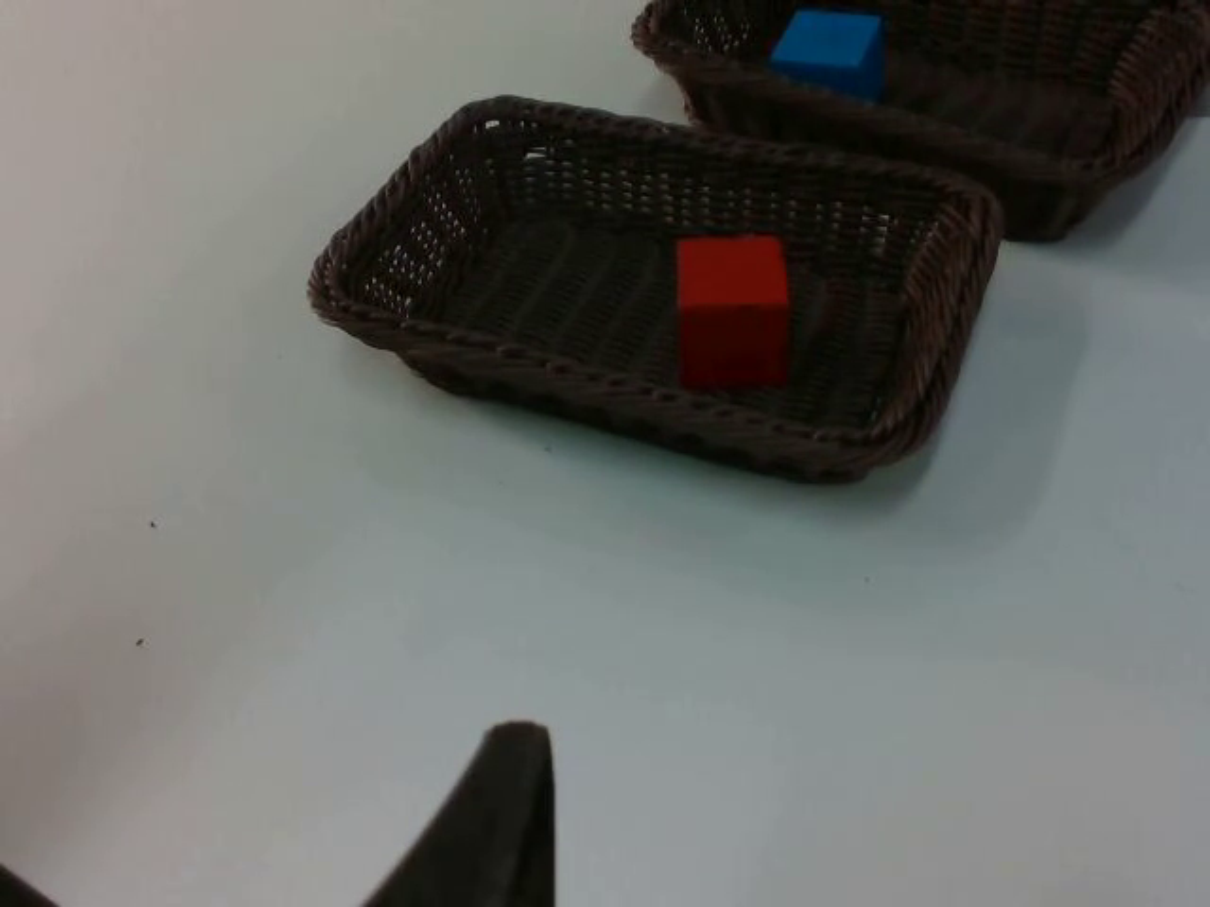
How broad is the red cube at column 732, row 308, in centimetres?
4.7 centimetres

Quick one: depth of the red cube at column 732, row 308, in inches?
19.8 inches

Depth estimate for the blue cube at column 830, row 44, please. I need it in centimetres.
63.0 centimetres

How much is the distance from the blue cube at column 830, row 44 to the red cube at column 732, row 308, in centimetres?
21.8 centimetres

